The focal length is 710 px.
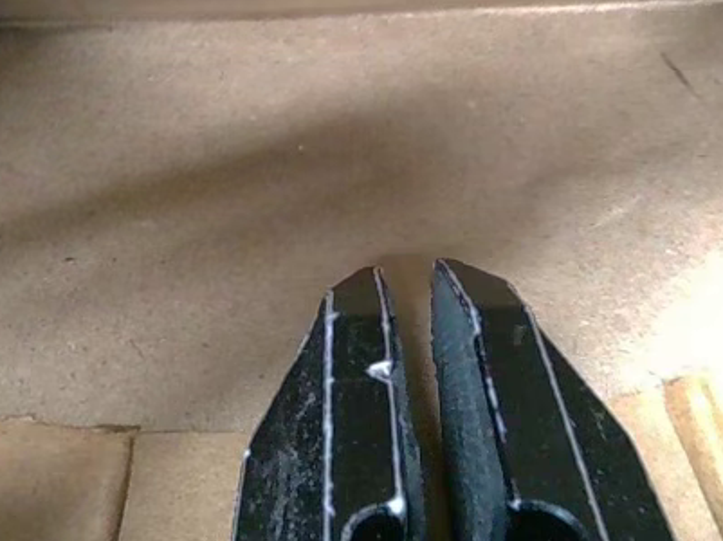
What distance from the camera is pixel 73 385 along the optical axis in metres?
0.10

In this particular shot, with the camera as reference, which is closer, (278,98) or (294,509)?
(294,509)

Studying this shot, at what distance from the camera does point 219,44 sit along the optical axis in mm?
145

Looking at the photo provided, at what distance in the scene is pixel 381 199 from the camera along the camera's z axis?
0.390ft

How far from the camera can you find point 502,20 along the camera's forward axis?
14.8 centimetres

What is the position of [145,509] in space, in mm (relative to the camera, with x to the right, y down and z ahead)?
(-26, 28, 86)

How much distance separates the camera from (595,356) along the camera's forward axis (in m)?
0.10

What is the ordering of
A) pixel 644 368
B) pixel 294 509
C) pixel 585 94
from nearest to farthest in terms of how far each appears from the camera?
pixel 294 509 < pixel 644 368 < pixel 585 94

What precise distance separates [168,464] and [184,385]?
0.037 ft

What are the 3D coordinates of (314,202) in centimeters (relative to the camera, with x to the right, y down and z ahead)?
(-0.8, -1.1, 11.8)

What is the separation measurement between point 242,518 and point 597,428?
3.4 cm

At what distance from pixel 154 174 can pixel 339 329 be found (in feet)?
0.20

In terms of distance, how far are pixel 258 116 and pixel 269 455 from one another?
78 millimetres

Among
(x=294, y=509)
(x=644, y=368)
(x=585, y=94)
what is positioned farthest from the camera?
(x=585, y=94)

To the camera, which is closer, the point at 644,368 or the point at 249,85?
the point at 644,368

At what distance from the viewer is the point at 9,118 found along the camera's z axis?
5.22 inches

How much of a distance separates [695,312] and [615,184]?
0.03 metres

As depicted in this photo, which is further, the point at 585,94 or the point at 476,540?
the point at 585,94

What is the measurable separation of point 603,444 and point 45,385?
7.2 centimetres

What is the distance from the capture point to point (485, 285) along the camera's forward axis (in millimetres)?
91

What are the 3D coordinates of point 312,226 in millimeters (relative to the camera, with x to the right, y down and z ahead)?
(-8, -7, 115)

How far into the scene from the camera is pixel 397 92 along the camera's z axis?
0.441ft

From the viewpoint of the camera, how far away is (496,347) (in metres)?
0.08
